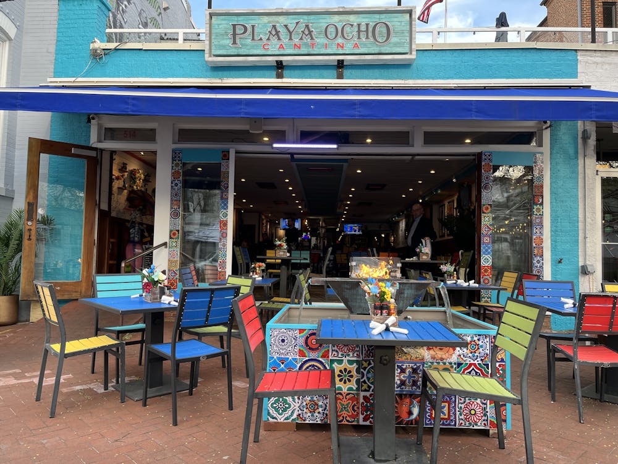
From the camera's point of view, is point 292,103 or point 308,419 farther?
point 292,103

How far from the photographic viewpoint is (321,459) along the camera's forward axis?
8.39 feet

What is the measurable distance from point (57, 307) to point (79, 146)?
449cm

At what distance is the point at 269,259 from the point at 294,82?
12.5ft

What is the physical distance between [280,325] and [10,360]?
349cm

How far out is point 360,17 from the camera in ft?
21.9

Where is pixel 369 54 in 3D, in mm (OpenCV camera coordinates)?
(936, -2723, 6703)

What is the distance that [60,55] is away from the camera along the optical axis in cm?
711

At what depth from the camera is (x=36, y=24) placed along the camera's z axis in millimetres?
7383

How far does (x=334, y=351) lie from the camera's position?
9.70 ft

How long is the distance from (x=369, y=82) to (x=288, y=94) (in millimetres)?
1902

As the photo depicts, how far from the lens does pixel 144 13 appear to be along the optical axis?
962 cm

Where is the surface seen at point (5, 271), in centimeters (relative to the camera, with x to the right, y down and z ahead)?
(-458, 60, 658)

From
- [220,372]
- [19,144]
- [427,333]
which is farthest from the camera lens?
[19,144]

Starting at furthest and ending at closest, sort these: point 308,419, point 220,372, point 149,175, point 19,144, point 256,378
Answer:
point 149,175 > point 19,144 > point 220,372 > point 256,378 > point 308,419

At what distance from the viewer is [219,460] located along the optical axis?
8.29 ft

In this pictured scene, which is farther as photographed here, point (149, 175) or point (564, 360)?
point (149, 175)

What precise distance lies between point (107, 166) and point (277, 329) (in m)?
5.99

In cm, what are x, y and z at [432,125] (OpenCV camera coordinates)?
(195, -168, 686)

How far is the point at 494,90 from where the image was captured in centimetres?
650

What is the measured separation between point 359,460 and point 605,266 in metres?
6.09

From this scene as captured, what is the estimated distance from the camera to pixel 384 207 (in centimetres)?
1820

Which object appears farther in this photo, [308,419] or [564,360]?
[564,360]
